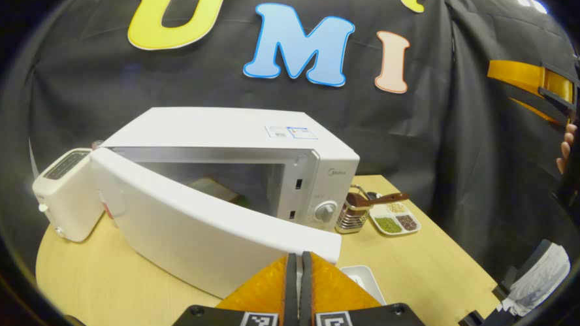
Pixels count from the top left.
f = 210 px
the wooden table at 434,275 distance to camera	37.2 centimetres
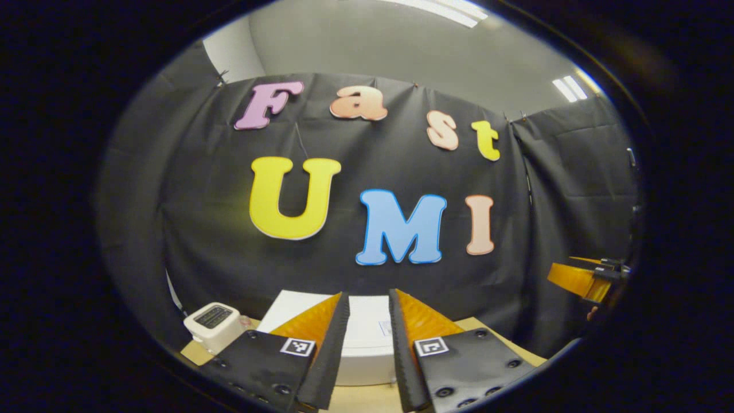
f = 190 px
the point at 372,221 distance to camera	65.8 centimetres
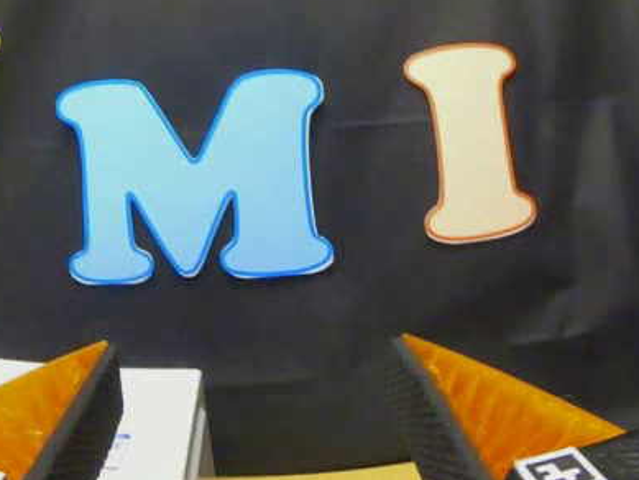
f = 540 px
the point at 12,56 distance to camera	56.8 centimetres
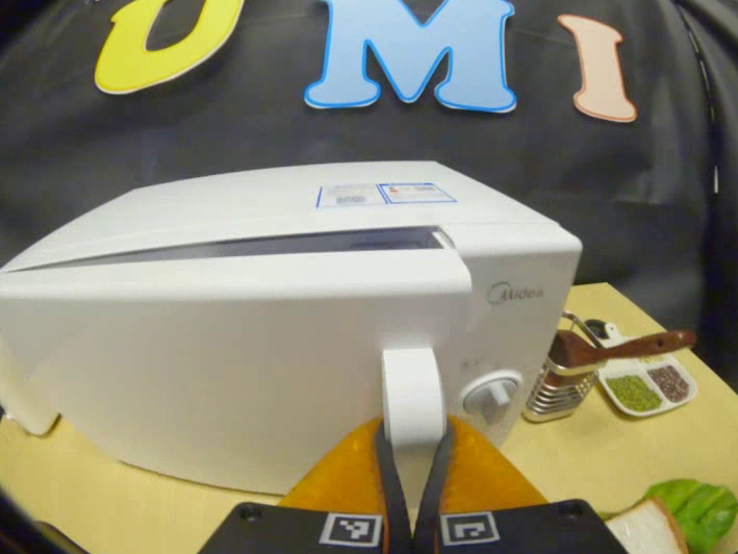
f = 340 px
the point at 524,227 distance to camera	15.6 centimetres
